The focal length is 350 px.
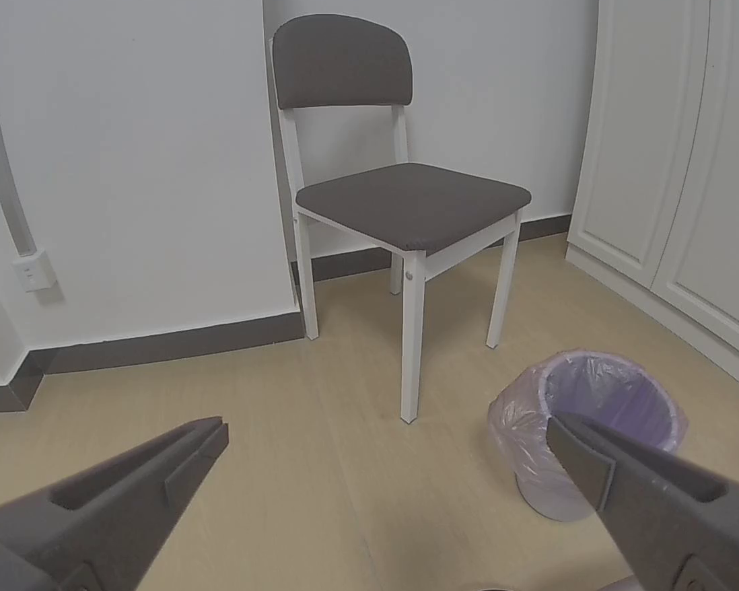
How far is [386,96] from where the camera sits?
76.6 cm

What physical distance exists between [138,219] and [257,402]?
496 mm

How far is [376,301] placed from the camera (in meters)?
1.117

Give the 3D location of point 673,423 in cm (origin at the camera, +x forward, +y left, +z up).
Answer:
(40.0, -44.4, -20.3)

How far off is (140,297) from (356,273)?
2.317ft

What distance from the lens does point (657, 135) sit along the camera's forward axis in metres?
0.761

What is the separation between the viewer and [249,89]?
61.5 cm

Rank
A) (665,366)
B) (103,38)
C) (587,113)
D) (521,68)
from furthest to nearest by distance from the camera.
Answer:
(587,113), (521,68), (665,366), (103,38)

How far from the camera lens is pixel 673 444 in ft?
1.214

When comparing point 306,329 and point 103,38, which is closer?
point 103,38

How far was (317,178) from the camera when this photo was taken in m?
1.032

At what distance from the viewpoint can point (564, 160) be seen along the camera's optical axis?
1.290 metres

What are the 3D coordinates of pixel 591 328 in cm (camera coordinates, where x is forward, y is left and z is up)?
(94.4, -66.8, -11.5)

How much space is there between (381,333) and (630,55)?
114.5 centimetres

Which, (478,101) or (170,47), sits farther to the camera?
(478,101)

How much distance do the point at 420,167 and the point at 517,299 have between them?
22.23 inches

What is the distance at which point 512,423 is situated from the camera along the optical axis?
455 mm

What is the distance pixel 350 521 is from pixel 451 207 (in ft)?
1.902

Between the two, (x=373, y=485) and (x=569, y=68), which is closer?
(x=373, y=485)

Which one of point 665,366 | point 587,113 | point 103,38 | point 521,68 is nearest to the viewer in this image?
point 103,38

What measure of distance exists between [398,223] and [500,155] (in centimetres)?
88.7

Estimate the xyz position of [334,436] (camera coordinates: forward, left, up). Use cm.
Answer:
(71.2, 7.3, -29.6)

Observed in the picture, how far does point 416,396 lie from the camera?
0.698 meters
